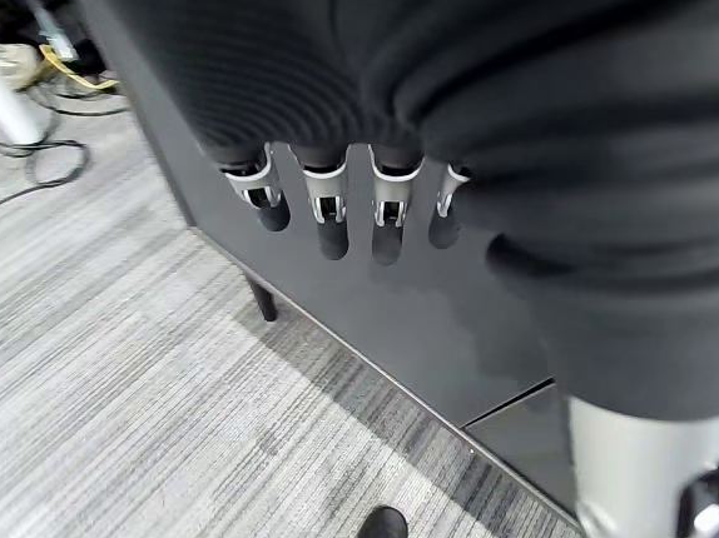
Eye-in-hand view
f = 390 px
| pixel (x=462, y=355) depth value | 31.4 cm |
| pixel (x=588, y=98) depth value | 4.9 cm |
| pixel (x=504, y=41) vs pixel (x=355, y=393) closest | pixel (x=504, y=41) |
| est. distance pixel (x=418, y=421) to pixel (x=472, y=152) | 65.2 cm |
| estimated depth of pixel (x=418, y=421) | 64.7 cm |
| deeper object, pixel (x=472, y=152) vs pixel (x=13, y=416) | pixel (x=13, y=416) |
